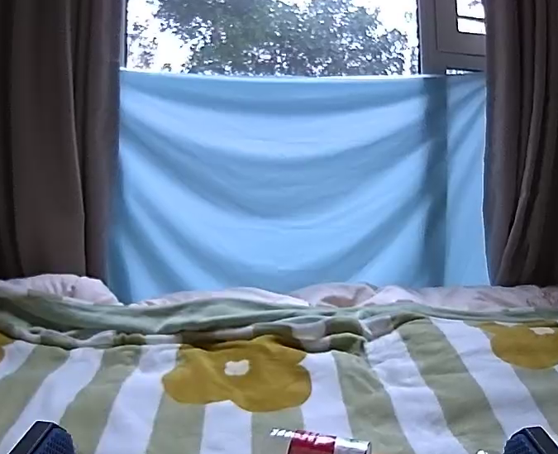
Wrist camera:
What is the distance between pixel (426, 408) and pixel (387, 63), measured point to point in metres? Leave out the unit. Answer: 1.05
What's the camera's distance to pixel (387, 63) in metres? Leave out the unit. Answer: 1.42
distance pixel (294, 26) and pixel (159, 85)
(Unit: metres) Leave out the unit. Answer: 0.42
Pixel (135, 321): less than 2.2 metres from camera? Answer: Yes
Could you check which is nearer to the camera, pixel (159, 85) or pixel (426, 408)? Answer: pixel (426, 408)
How far does the camera sit from pixel (496, 275) in metres? Leave out the unit. Answer: 1.33
